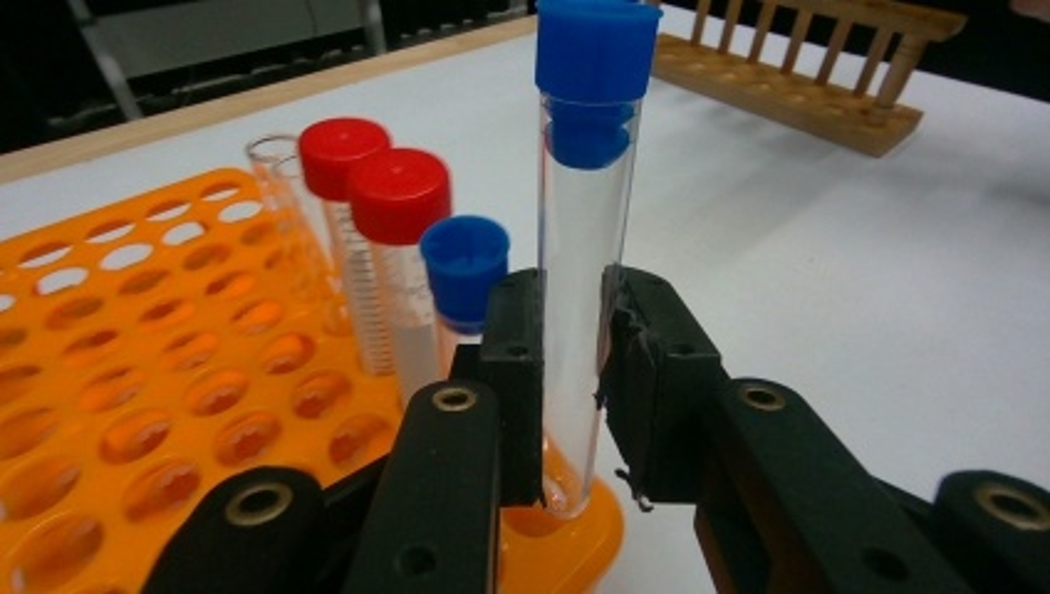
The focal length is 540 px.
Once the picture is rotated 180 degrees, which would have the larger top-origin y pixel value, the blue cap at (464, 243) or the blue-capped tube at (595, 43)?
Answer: the blue-capped tube
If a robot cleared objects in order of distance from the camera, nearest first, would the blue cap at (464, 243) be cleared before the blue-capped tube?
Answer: no
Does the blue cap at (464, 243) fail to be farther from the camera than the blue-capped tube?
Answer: no
